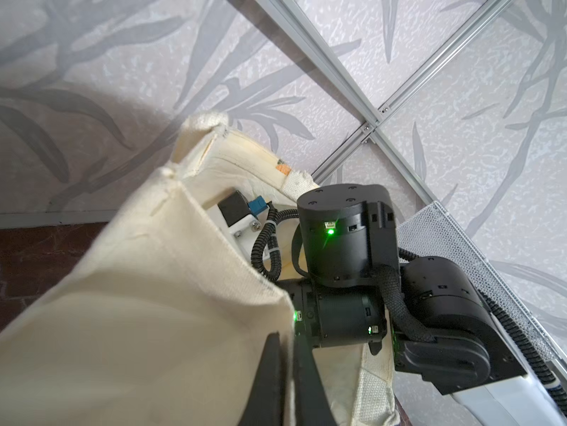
1. How much more distant than the surface at <142, 89> is the surface at <541, 92>?
197mm
2. How much more distant than the surface at <38, 57> is the surface at <340, 114>?
364mm
3. How much more distant than the surface at <102, 62> is the surface at <473, 41>?
301mm
4. How far from the camera would you say the surface at <551, 126> is?
493mm
5. What distance separates the surface at <340, 114> from the surface at <142, 89>?
442mm
